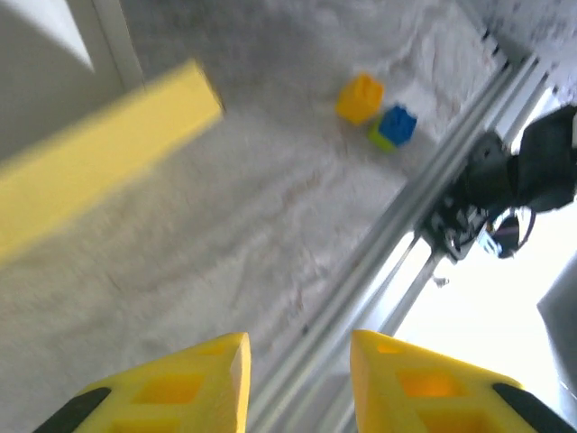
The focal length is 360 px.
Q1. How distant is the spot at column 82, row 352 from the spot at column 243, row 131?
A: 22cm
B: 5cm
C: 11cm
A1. A

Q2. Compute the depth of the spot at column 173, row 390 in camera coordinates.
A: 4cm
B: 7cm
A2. B

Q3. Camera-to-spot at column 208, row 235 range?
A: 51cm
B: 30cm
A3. B

